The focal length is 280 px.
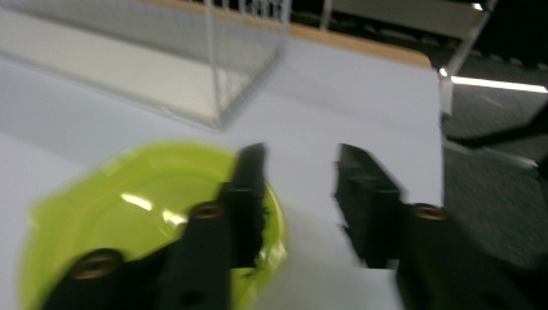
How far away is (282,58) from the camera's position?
363 millimetres

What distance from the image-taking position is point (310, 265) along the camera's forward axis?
0.178 m

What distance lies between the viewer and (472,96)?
5.085 ft

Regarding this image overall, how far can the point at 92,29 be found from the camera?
356mm

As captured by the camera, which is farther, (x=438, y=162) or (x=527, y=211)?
(x=527, y=211)

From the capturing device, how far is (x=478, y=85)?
1.642 meters

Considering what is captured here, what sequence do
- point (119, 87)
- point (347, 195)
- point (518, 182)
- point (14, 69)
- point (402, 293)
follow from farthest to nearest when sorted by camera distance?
point (518, 182), point (14, 69), point (119, 87), point (347, 195), point (402, 293)

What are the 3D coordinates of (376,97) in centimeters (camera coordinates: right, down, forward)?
(11.6, -6.4, 31.5)

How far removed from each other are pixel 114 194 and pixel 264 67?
0.733 ft

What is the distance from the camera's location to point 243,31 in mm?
402

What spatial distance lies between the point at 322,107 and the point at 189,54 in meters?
0.166

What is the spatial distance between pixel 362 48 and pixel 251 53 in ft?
0.586

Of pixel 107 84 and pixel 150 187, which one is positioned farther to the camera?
pixel 107 84

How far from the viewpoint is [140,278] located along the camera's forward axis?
0.063 metres

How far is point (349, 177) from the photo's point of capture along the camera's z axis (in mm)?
87

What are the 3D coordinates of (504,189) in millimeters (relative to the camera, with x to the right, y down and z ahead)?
(904, 135, 1090)

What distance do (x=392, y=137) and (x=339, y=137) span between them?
0.053 m

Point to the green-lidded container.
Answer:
[135,213]
